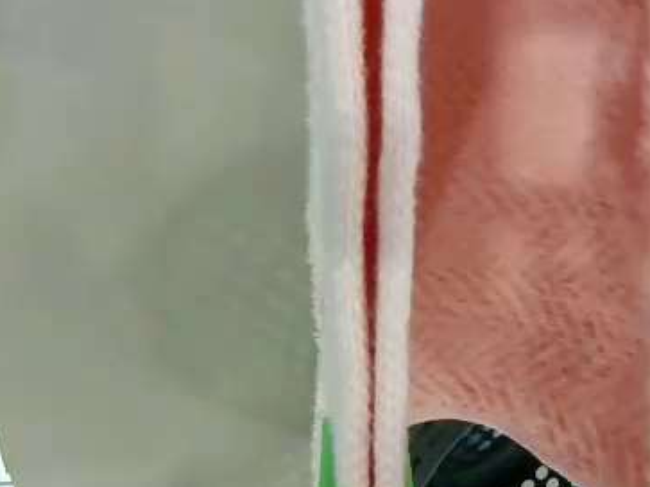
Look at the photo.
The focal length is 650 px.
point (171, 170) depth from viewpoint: 51 cm.
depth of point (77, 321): 53 cm.
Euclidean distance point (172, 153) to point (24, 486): 35 cm.
